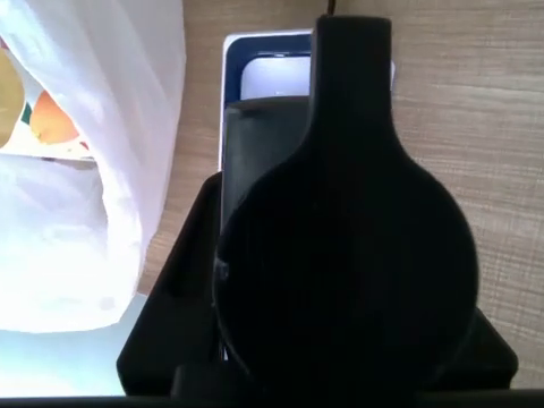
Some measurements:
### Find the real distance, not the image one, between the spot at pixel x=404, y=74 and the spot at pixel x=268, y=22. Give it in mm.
114 mm

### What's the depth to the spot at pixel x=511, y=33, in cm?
21.7 cm

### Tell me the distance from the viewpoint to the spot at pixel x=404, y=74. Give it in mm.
241 mm

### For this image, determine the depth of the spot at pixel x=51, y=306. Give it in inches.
10.1 in

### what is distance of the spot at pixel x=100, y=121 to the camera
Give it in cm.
21.6 cm

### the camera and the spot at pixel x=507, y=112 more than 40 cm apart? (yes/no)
no

